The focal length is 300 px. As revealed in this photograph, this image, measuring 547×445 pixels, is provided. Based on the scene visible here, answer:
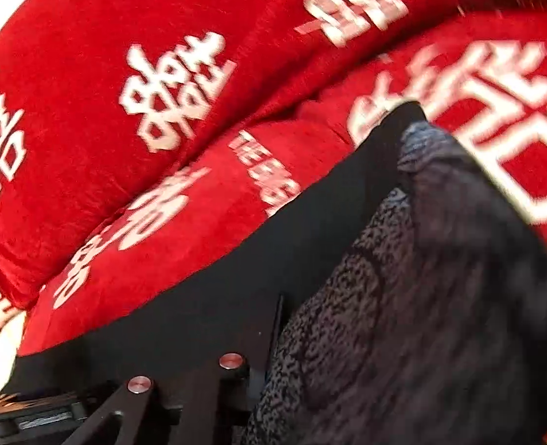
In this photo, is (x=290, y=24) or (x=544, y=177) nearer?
(x=544, y=177)

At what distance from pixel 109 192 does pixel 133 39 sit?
0.848ft

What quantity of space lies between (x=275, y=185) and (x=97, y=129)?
0.33 meters

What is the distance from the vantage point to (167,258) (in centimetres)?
28.5

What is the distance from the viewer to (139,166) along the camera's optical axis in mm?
459

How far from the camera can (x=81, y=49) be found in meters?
0.36

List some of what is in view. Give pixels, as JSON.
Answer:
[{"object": "pants", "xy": [434, 310]}]

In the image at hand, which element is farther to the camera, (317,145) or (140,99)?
(140,99)

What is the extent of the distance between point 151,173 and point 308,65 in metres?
0.30

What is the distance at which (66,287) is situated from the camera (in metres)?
0.42

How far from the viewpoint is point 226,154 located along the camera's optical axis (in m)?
0.41

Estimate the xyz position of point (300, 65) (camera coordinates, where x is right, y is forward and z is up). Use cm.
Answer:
(3.4, 39.0, 22.4)

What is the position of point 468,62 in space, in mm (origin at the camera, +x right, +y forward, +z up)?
(202, 236, 173)

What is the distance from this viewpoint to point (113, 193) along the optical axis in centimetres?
47.2

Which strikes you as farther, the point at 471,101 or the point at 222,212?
the point at 222,212

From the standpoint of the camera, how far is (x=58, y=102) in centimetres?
37.9

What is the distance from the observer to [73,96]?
0.38 metres

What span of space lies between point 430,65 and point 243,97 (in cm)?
26.3
